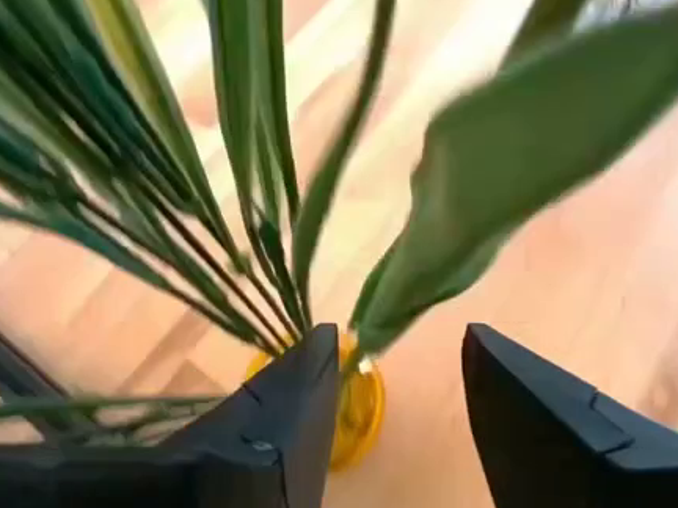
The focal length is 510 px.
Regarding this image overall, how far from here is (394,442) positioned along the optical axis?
299 mm

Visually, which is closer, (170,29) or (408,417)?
(408,417)

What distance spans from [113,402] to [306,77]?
256 millimetres

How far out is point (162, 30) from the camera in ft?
1.278

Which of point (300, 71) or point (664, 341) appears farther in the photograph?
point (300, 71)

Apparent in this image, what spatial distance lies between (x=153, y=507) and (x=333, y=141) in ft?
1.102

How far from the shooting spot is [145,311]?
32.5cm

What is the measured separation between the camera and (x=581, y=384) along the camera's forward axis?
76 mm

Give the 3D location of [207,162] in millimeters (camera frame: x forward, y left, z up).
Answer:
(357, 92, 64)

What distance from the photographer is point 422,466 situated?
295 mm

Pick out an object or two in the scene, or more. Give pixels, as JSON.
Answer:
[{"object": "green leaf", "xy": [460, 237]}]

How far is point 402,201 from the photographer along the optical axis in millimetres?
344

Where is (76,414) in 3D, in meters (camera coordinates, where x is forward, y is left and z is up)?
(0.299, 0.156, -0.096)

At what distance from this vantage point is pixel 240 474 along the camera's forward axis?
43 millimetres

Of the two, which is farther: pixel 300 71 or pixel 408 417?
pixel 300 71

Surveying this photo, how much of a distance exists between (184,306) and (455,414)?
182 millimetres

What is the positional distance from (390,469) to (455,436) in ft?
0.143

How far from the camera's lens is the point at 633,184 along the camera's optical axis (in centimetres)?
34.8
